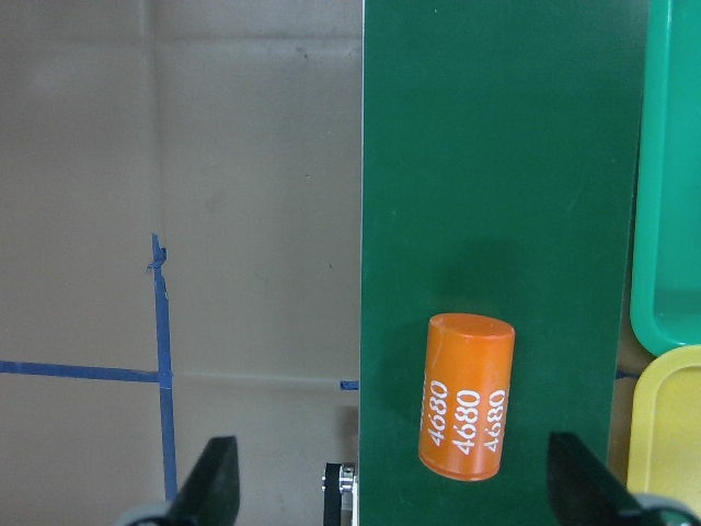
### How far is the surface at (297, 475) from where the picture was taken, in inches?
15.6 in.

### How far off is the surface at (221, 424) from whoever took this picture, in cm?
39.7 cm, roughly.

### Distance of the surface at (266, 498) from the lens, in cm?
Somewhere near 40.3 cm.

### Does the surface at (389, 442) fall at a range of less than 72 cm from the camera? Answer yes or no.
yes

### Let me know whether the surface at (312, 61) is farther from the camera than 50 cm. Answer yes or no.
no

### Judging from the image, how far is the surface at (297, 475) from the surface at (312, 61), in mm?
Looks like 309 mm.

